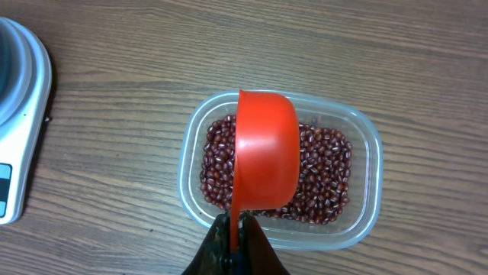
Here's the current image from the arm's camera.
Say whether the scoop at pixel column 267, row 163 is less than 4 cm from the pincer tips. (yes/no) Yes
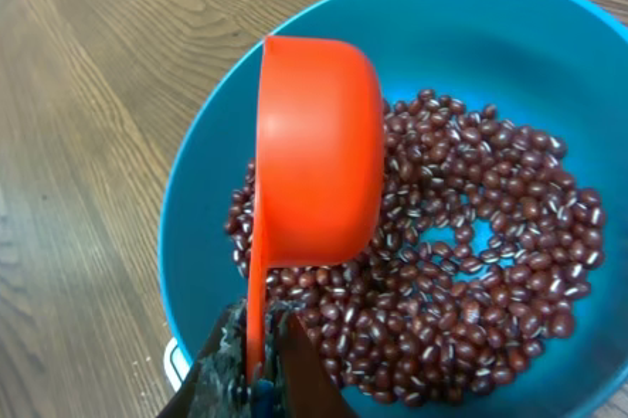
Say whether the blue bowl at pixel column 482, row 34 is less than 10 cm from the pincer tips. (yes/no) No
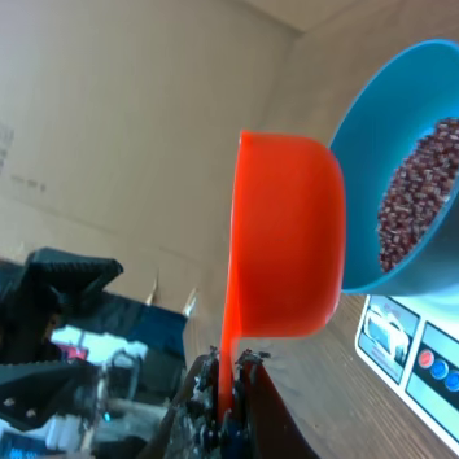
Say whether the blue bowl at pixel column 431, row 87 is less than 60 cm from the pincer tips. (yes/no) Yes
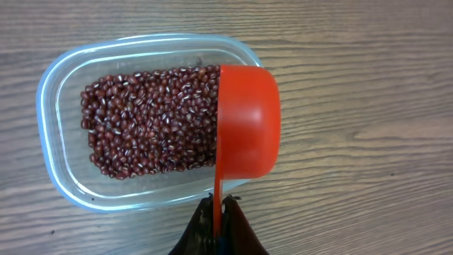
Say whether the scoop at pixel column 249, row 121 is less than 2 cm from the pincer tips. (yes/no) No
